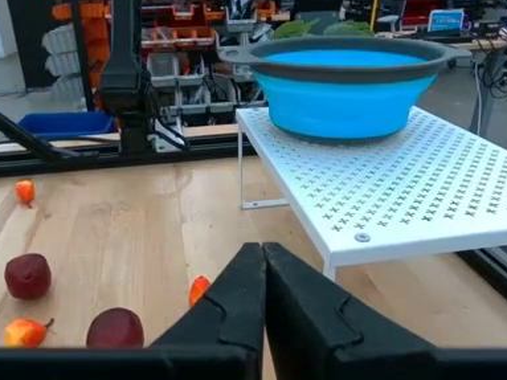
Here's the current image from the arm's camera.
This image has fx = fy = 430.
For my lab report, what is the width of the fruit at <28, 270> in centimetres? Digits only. 4.4
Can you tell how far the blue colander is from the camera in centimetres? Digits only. 36.0
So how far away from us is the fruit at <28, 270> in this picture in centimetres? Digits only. 42.4
